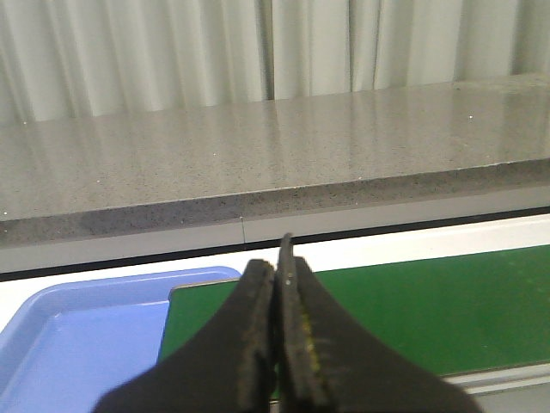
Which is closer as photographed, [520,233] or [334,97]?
[520,233]

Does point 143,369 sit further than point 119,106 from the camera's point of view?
No

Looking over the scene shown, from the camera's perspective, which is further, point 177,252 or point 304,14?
point 304,14

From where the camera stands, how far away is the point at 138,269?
607mm

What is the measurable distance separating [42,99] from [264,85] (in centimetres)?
58.1

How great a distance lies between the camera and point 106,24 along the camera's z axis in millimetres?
1068

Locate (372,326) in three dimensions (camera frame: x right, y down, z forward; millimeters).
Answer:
(85, 122, 372)

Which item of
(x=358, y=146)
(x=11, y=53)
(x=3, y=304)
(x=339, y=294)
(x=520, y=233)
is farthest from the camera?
(x=11, y=53)

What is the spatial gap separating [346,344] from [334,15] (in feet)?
3.852

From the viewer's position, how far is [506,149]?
0.670 metres

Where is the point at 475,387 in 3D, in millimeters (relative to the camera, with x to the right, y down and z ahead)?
(152, 152, 324)

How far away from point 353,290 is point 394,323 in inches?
2.25

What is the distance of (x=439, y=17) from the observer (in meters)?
1.177

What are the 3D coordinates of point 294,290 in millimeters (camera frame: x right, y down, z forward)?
(4, 22, 91)

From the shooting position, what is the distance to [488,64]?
125.6cm

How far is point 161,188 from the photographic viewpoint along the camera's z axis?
64.0cm

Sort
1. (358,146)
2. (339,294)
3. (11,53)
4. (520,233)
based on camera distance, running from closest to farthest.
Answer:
(339,294) < (520,233) < (358,146) < (11,53)

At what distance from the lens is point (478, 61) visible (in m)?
1.264

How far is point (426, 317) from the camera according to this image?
37.6 cm

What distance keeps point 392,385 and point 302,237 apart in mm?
583

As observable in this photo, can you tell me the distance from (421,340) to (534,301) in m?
0.117

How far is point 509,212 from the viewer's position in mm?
659

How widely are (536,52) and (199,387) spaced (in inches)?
57.78
